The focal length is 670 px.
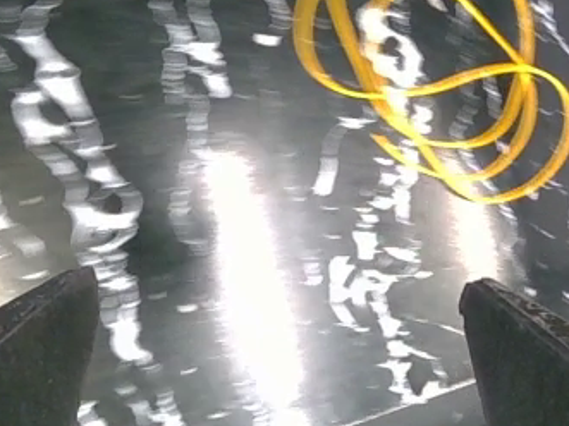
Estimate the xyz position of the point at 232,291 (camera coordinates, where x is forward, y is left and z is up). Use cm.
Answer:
(32.1, 2.5, -3.7)

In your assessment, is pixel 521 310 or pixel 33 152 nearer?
pixel 521 310

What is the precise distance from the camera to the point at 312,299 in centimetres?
33.2

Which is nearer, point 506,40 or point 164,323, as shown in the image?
point 164,323

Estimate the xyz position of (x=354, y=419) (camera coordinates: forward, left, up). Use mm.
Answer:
(340, -36, -105)

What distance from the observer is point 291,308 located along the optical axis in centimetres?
32.9

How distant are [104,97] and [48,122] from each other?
2.7 cm

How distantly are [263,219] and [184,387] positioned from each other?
88 mm

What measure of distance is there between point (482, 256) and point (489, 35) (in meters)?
0.117

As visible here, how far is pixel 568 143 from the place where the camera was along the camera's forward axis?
364 millimetres

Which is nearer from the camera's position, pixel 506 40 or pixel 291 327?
pixel 291 327

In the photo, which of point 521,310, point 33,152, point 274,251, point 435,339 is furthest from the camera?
point 435,339

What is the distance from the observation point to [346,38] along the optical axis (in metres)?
0.330

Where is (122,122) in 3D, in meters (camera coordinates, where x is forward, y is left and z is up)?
(0.305, 0.073, 0.041)

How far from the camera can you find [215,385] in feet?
1.055

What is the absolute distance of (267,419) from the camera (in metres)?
0.329

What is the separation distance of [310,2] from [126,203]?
5.15 inches

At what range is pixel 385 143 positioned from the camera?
0.337 metres

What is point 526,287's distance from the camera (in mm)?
362

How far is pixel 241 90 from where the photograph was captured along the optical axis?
31.8cm

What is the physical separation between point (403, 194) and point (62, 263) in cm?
16.8

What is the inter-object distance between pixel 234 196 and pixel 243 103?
4.4 cm

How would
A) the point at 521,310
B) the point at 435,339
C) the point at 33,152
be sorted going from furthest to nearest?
the point at 435,339 > the point at 33,152 > the point at 521,310
